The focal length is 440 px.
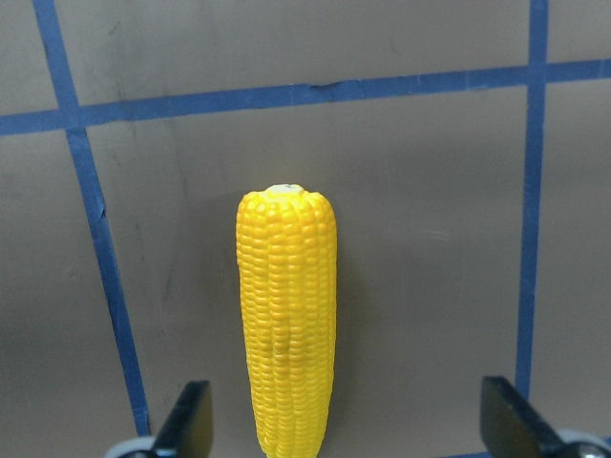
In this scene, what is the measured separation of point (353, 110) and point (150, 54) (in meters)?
0.104

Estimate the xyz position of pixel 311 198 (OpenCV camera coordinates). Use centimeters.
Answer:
(0.1, -1.3, 20.3)

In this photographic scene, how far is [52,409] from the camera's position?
0.265m

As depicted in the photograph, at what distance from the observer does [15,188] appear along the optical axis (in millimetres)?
229

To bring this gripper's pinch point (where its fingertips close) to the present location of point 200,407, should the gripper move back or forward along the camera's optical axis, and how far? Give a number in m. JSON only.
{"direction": "back", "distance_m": 0.029}

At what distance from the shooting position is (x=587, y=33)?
0.734 ft

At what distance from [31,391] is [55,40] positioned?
0.653 ft

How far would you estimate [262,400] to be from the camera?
22.8 centimetres

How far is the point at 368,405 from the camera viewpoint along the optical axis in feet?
0.910

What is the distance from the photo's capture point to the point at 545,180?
0.799 ft

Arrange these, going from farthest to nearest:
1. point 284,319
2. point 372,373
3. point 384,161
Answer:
point 372,373 → point 384,161 → point 284,319

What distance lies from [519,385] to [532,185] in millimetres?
128

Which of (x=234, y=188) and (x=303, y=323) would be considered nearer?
(x=303, y=323)

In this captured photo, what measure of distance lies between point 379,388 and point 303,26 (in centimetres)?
21.2

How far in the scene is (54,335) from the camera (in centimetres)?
25.2

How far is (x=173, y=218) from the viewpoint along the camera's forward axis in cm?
23.8

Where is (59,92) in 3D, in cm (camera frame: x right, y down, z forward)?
(-12.4, -6.7, 21.8)

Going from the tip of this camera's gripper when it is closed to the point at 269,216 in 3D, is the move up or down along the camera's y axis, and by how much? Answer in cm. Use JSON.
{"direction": "up", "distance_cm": 6.4}

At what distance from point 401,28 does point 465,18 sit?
3.2 centimetres

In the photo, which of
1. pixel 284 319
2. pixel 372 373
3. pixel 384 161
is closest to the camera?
pixel 284 319

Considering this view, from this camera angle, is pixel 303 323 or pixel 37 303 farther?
pixel 37 303

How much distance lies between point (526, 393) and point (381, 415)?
94mm

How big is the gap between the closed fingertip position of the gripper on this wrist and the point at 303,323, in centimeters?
5.0

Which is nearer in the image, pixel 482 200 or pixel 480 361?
pixel 482 200

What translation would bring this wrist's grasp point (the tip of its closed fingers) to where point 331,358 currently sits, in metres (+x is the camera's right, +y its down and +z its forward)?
(-0.001, 0.008, 0.066)

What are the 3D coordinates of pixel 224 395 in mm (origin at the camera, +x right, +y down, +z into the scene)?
(-52, 102, 270)

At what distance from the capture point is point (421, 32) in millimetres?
219
